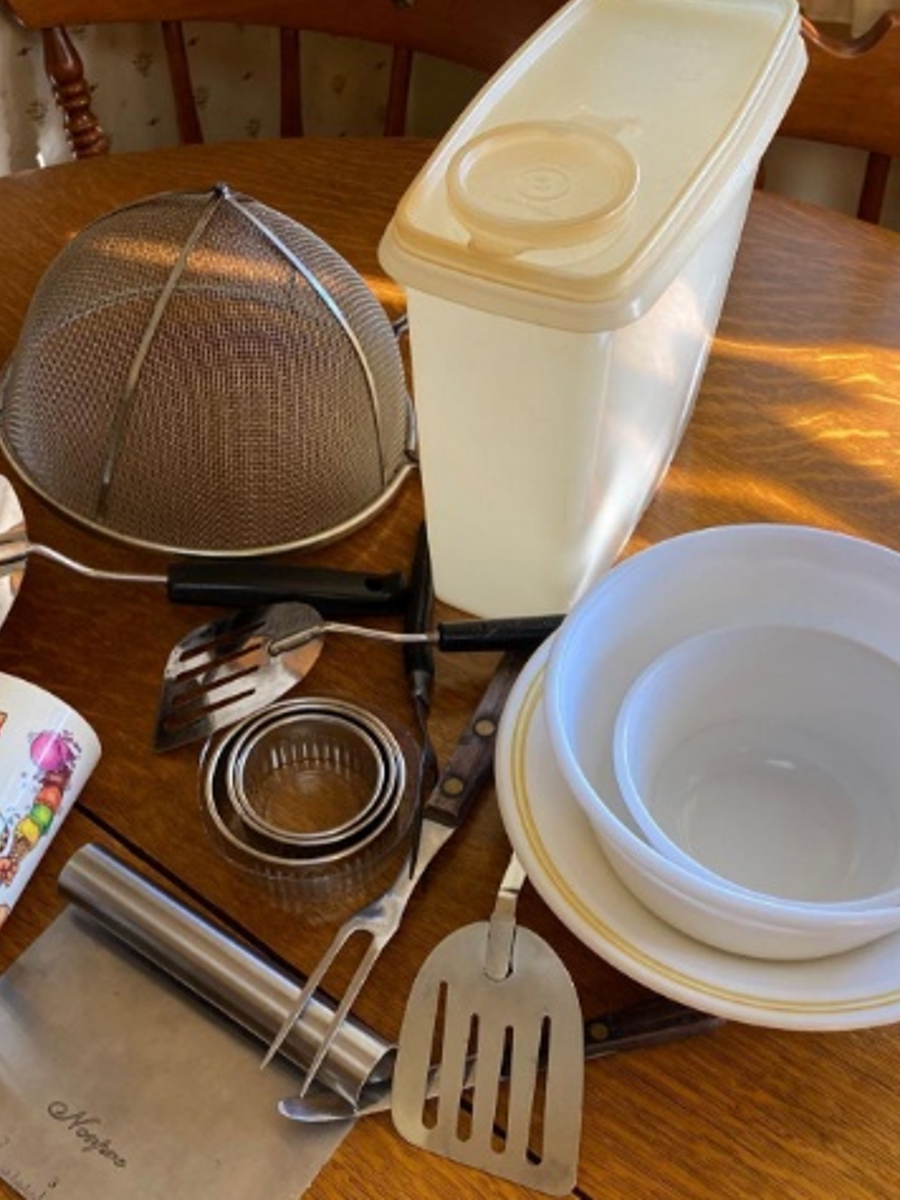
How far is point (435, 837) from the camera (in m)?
0.66
